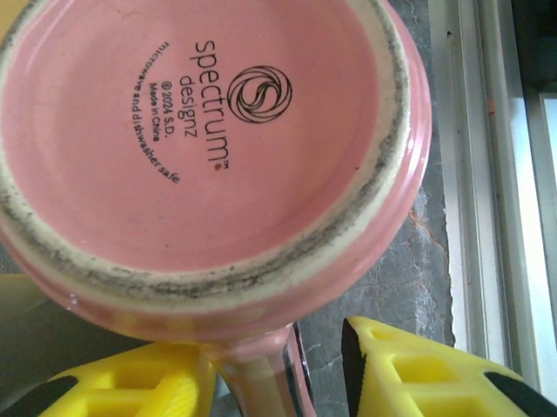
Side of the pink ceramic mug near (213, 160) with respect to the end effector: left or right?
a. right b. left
b.
